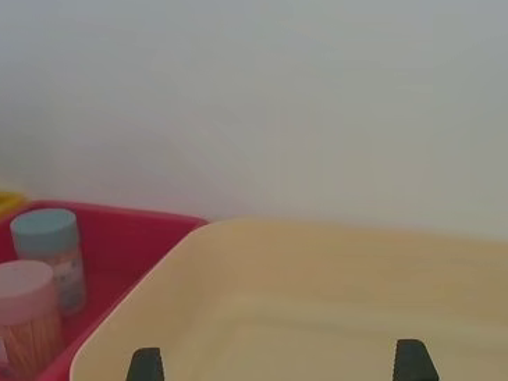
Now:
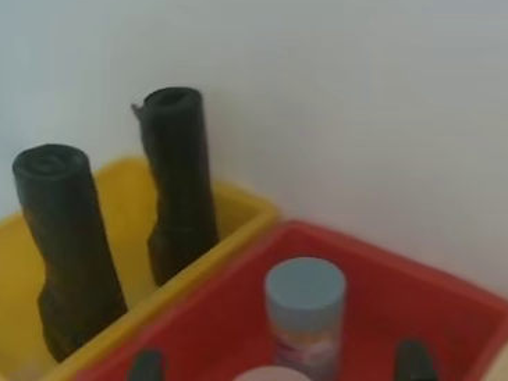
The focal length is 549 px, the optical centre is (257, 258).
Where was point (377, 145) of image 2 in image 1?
[91, 126]
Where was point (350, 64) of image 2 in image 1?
[59, 68]
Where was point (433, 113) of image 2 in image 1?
[122, 93]
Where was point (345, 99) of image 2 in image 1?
[61, 95]
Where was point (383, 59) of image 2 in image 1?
[81, 59]
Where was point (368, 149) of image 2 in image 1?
[84, 131]
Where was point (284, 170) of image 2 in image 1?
[25, 163]
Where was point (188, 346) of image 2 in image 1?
out of view
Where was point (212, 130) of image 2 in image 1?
out of view
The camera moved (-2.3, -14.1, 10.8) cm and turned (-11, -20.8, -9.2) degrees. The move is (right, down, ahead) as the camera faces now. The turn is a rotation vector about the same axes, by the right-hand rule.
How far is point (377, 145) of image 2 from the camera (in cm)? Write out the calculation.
Same point in image 1: (91, 126)
Lens distortion: small
With the camera's turn undone = (91, 126) rotated by (11, 20.8, 9.2) degrees = (323, 4)
Disparity in y = 4 - 145 = -141 px
Pixels from centre = 4 - 258 = -254 px
Depth = (focal length × move down - pixels from centre × move ahead) / disparity = (549 × (-14.1) - (-254) × 10.8) / (-141) = (-7740.9 - (-2743.2)) / (-141) = -4997.7 / (-141) = 35.4 cm
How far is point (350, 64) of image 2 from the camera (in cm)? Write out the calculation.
Same point in image 1: (59, 68)
Lens distortion: small
With the camera's turn undone = (59, 68) rotated by (11, 20.8, 9.2) degrees = (300, -61)
Disparity in y = -61 - 64 = -125 px
Pixels from centre = -61 - 258 = -319 px
Depth = (focal length × move down - pixels from centre × move ahead) / disparity = (549 × (-14.1) - (-319) × 10.8) / (-125) = (-7740.9 - (-3445.2)) / (-125) = -4295.7 / (-125) = 34.4 cm
